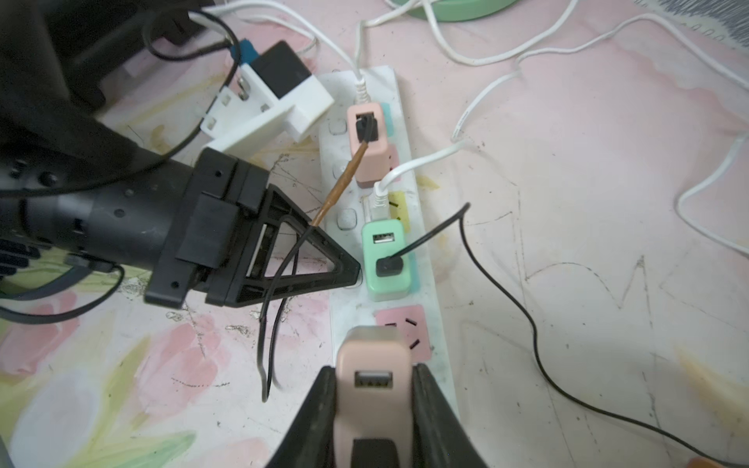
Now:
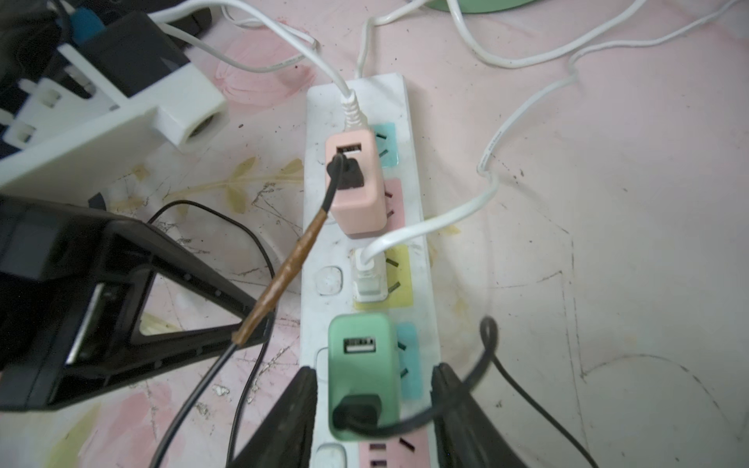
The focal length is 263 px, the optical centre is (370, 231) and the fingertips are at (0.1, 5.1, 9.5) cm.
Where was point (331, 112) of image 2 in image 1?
[336, 95]
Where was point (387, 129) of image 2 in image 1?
[382, 109]
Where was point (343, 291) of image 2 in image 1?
[358, 226]
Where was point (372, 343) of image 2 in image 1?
[391, 236]
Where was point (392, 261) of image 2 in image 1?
[393, 203]
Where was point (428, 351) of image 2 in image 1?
[422, 261]
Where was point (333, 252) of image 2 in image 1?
[349, 198]
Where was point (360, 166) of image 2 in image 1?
[377, 125]
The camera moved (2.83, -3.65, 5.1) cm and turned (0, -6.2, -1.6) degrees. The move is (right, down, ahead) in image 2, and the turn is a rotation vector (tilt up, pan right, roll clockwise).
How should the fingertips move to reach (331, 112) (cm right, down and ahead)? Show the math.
In image 1: (336, 95)
Lens distortion: small
Corrected for the turn = (336, 95) rotated by (0, 6.2, 1.6) degrees = (368, 95)
Disparity in x = 368 − 331 = 37 px
Pixels from centre = 368 − 370 = -2 px
Depth = (focal length × move right − pixels from centre × move ahead) ÷ disparity = (263 × 2.83 − (-2) × 5.1) ÷ 37 = (744.29 − (-10.2)) ÷ 37 = 754.49 ÷ 37 = 20.4 cm
Right of the camera ≈ -3.1 cm
Down from the camera ≈ -8.6 cm
From the fingertips = (right, down, depth) − fingertips = (-3.1, -8.6, 20.4) − (0.1, 5.1, 9.5) = (-3.2, -13.7, 10.9) cm
Between the fingers? no
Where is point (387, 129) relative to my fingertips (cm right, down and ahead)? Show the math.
In image 1: (382, 109)
Lens distortion: small
Corrected for the turn = (382, 109) rotated by (0, 6.2, 1.6) degrees = (414, 108)
Disparity in x = 414 − 387 = 27 px
Pixels from centre = 414 − 370 = 44 px
Depth = (focal length × move right − pixels from centre × move ahead) ÷ disparity = (263 × 2.83 − 44 × 5.1) ÷ 27 = (744.29 − 224.4) ÷ 27 = 519.89 ÷ 27 = 19.3 cm
Right of the camera ≈ 1.2 cm
Down from the camera ≈ -7.0 cm
From the fingertips = (right, down, depth) − fingertips = (1.2, -7.0, 19.3) − (0.1, 5.1, 9.5) = (1.1, -12.1, 9.8) cm
Between the fingers? no
